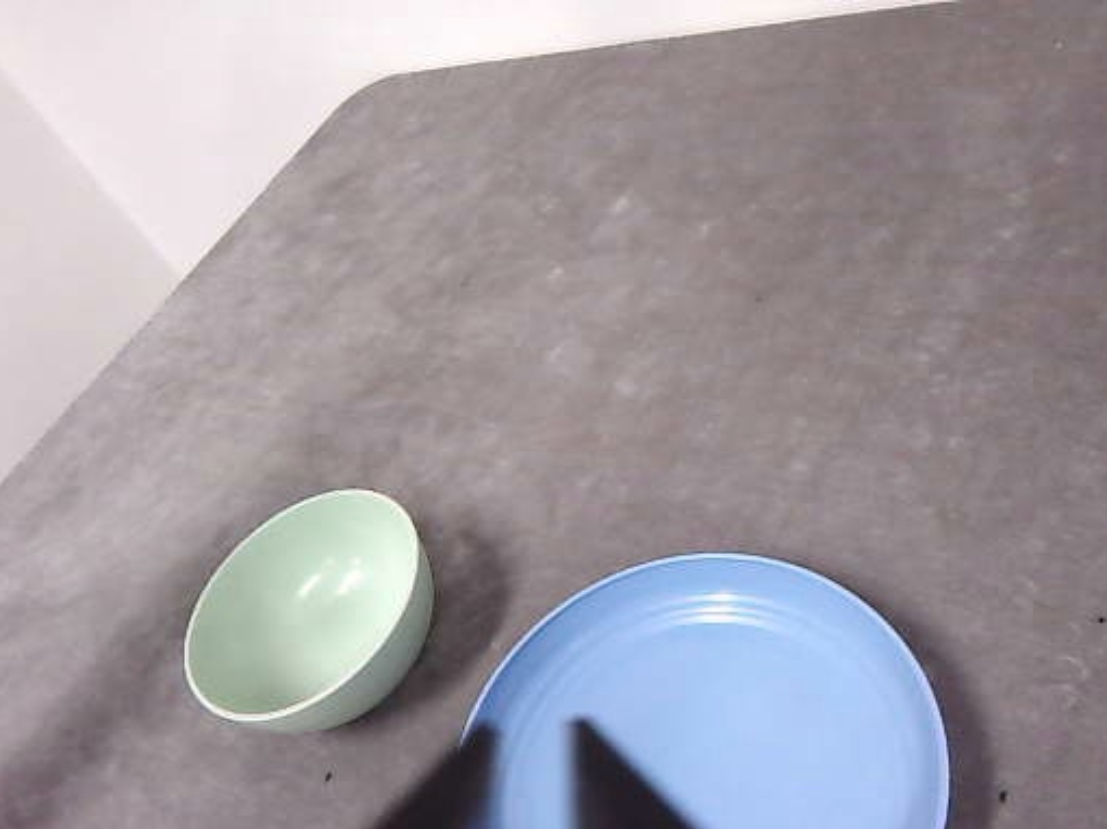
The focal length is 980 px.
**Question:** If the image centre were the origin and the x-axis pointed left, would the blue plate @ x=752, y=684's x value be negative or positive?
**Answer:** negative

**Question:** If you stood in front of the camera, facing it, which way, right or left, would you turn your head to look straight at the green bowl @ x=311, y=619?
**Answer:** right

